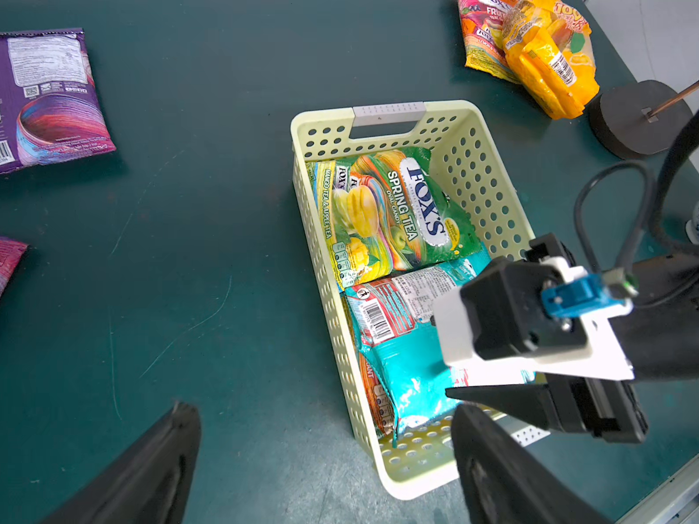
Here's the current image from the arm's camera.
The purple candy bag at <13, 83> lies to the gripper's left.
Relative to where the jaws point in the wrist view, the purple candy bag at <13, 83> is 9.8 cm up.
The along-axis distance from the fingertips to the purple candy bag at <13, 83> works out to 26.3 cm.
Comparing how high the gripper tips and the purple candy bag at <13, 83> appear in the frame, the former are lower.
